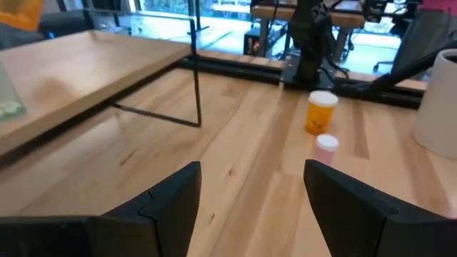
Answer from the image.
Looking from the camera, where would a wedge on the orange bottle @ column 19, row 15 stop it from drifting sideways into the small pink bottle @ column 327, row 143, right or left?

right

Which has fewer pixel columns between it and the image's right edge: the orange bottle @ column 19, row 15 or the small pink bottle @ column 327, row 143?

the small pink bottle

